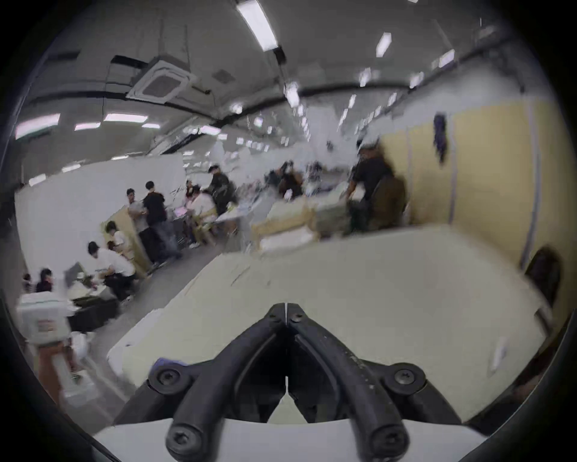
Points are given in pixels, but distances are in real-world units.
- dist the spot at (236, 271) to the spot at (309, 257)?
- 0.518 m
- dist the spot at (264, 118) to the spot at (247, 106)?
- 0.853 m
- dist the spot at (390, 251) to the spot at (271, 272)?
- 0.766 m
